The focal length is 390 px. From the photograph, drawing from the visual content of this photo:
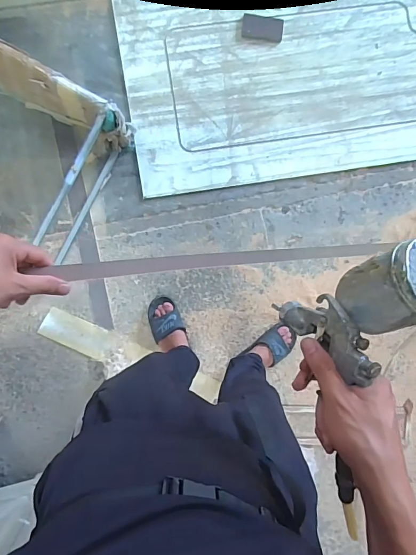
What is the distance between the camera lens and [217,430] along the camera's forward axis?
1.687 ft

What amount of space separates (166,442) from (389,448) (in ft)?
0.797

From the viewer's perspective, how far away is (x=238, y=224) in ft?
4.546

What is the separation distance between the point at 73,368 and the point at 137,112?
921 mm

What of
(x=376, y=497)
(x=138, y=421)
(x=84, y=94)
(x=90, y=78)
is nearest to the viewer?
(x=376, y=497)

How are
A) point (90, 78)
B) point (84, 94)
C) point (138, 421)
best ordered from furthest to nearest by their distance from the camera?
point (90, 78), point (84, 94), point (138, 421)

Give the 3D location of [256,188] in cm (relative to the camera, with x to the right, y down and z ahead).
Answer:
(17.4, -31.8, 138.5)

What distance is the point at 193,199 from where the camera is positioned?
4.504 feet

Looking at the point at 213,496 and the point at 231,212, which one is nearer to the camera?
the point at 213,496

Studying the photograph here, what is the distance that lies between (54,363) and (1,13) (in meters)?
1.203

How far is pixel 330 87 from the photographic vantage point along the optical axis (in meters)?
1.385

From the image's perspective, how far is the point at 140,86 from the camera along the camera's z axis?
1324 millimetres

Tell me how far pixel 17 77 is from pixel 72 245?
524 mm

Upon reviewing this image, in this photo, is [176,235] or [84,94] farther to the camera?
[176,235]

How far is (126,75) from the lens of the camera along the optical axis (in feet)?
4.341

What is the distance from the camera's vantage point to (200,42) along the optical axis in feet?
4.384

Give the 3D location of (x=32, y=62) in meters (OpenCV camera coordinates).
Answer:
(-0.460, -0.563, 1.016)

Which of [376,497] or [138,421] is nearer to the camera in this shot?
[376,497]

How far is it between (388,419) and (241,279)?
41.33 inches

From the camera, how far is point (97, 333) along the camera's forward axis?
4.511ft

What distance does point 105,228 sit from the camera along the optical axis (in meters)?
1.361

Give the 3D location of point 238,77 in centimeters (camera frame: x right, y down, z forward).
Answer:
(10.7, -69.7, 135.6)

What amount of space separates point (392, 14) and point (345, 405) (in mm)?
1556
